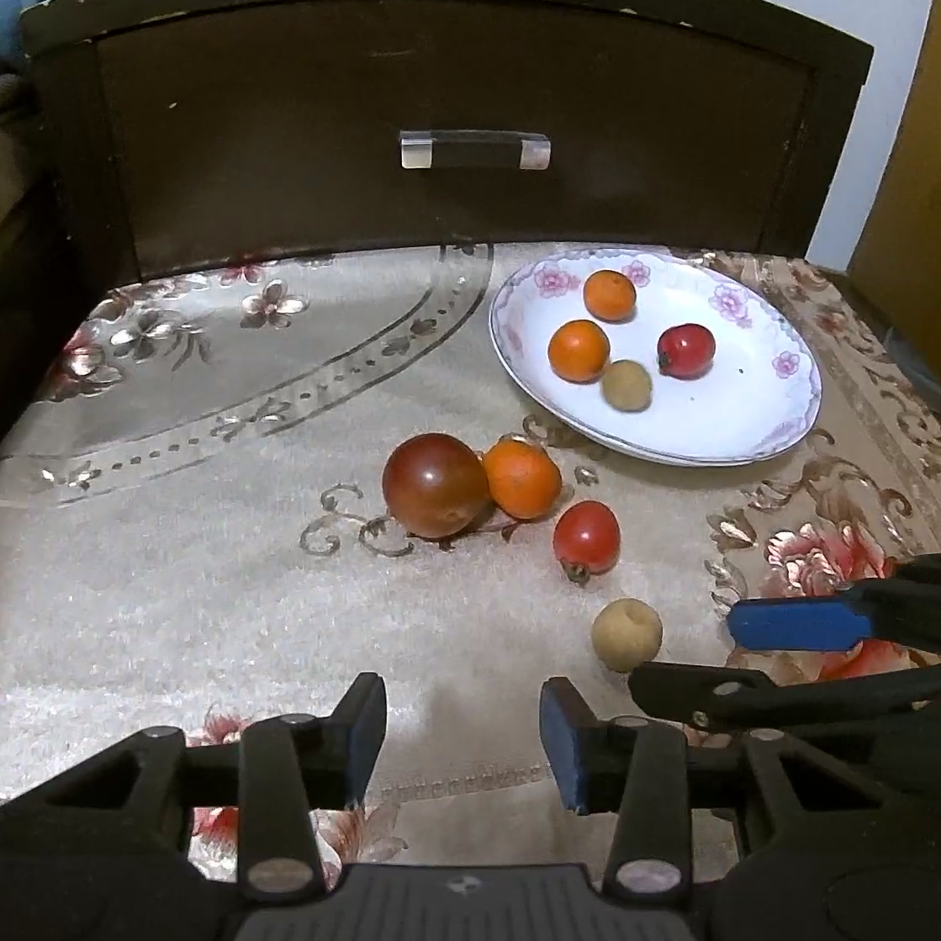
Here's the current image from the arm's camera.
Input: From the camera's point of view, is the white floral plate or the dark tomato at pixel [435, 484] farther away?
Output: the white floral plate
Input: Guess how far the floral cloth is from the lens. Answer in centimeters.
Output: approx. 24.2 cm
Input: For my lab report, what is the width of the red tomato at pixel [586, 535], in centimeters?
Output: approx. 2.9 cm
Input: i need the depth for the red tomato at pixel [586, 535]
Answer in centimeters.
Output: approx. 24.4 cm
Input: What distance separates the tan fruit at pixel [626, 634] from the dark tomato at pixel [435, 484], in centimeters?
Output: approx. 9.2 cm
